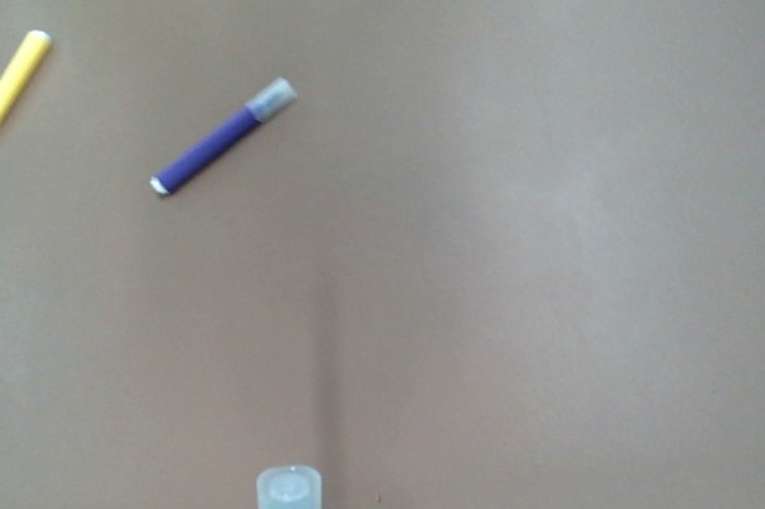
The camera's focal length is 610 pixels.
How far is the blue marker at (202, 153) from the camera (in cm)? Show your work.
Real size ≈ 13.2 cm
Edge pixels: (156, 190), (289, 86)
Apparent size = √((289 - 156)² + (190 - 86)²) = 169 px
Depth = focal length × real size / apparent size = 610 × 13.2 / 169 = 47.6 cm
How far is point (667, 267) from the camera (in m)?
0.35
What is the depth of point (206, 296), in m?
0.45
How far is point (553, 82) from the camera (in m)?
0.41
